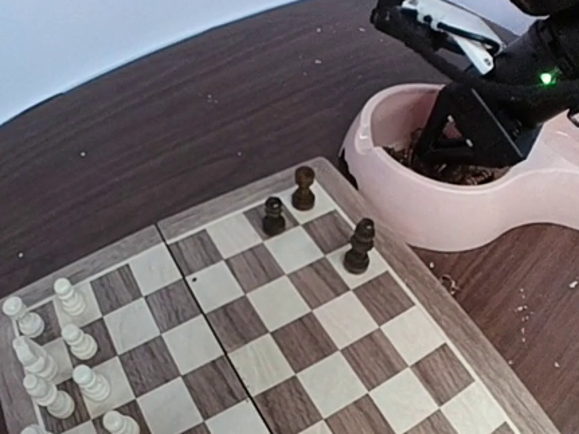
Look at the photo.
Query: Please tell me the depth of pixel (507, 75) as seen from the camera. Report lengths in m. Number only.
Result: 0.260
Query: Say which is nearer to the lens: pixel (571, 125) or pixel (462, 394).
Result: pixel (462, 394)
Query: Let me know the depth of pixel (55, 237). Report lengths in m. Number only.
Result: 0.339
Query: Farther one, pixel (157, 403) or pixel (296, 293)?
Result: pixel (296, 293)
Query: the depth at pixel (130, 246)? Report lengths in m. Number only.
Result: 0.301
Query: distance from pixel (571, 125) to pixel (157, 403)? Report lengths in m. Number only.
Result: 0.458
